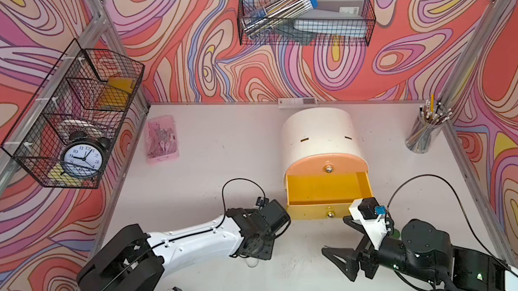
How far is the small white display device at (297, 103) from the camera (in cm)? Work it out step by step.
True span ≈ 15.6 cm
Edges: (277, 104), (317, 102)
Span in the image = sqrt((317 - 277)^2 + (104 - 102)^2) = 40 px
Focal length ≈ 310 px
Depth = focal length * true span / span in the image = 310 * 15.6 / 40 = 120.9 cm
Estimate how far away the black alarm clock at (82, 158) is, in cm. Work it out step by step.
True span ≈ 9.1 cm
Edges: (76, 179), (89, 138)
Span in the image = sqrt((89 - 76)^2 + (179 - 138)^2) = 43 px
Depth = focal length * true span / span in the image = 310 * 9.1 / 43 = 65.6 cm
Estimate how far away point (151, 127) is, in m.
1.140
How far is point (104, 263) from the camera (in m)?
0.450
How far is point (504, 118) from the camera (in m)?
0.928
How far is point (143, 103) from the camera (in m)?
1.225
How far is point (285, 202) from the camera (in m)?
0.770
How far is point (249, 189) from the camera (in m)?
0.812
